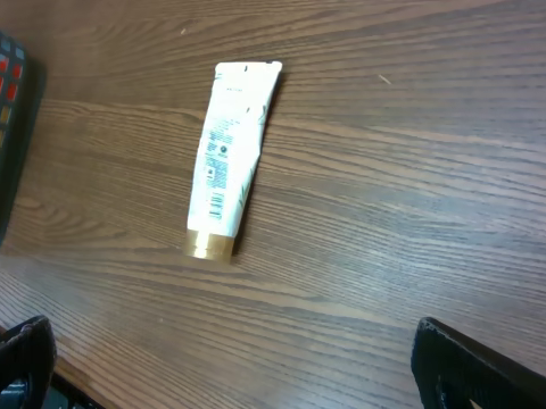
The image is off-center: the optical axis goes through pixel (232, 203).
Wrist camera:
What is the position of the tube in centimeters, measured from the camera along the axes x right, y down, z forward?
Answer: [1.2, -12.3, 38.4]
